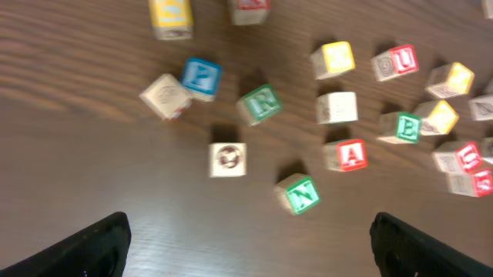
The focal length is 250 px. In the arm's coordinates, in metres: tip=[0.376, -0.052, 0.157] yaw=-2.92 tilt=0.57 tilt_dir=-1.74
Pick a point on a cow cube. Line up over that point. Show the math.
Cow cube: at (435, 111)
Where the gripper would land: (208, 182)
Offset right in the image: about 0.254 m
Offset up in the image: about 0.079 m
Image right, in the arm's axes = (cos(yaw), sin(yaw)) = (cos(-2.92), sin(-2.92)) = (-0.976, -0.220)
Image up, in the arm's axes = (-sin(yaw), cos(yaw)) = (0.220, -0.976)
Move = offset right * image right + offset up * image up = 0.254 * (-0.976, -0.220) + 0.079 * (0.220, -0.976) = (-0.231, -0.133) m
Target = tip + move = (0.376, -0.052) + (-0.231, -0.133) = (0.145, -0.185) m
Length of the move = sqrt((-0.231)^2 + (-0.133)^2) = 0.267 m
Lined up before moving (within 0.02 m)? 0.267 >= 0.02, so no
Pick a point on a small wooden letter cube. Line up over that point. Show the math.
Small wooden letter cube: at (166, 97)
Where the gripper would land: (208, 182)
Offset right in the image: about -0.041 m
Offset up in the image: about 0.079 m
Image right, in the arm's axes = (cos(yaw), sin(yaw)) = (cos(-2.92), sin(-2.92)) = (-0.976, -0.220)
Image up, in the arm's axes = (-sin(yaw), cos(yaw)) = (0.220, -0.976)
Move = offset right * image right + offset up * image up = -0.041 * (-0.976, -0.220) + 0.079 * (0.220, -0.976) = (0.057, -0.068) m
Target = tip + move = (0.376, -0.052) + (0.057, -0.068) = (0.433, -0.120) m
Length of the move = sqrt(0.057^2 + (-0.068)^2) = 0.089 m
Lined up before moving (within 0.02 m)? 0.089 >= 0.02, so no
